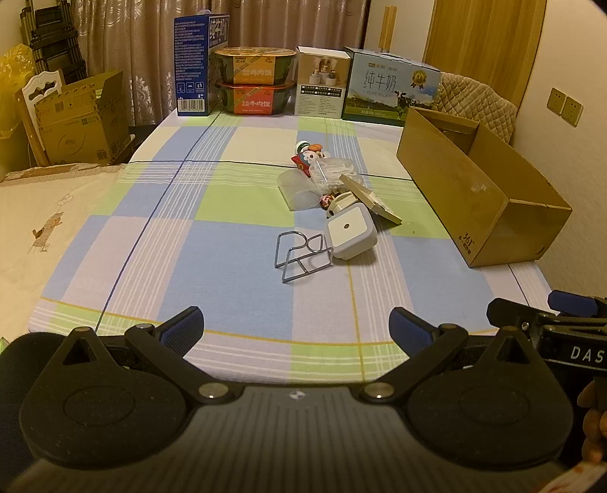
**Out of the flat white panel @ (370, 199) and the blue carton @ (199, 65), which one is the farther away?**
blue carton

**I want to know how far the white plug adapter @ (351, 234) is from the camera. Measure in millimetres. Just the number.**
335

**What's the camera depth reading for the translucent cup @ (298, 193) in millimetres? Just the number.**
427

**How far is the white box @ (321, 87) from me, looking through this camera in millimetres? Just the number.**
647

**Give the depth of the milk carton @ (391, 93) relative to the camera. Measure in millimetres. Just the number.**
660

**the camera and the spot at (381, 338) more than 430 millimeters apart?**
No

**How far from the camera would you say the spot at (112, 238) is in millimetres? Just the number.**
341

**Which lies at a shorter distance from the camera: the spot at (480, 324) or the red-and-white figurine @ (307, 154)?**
spot at (480, 324)

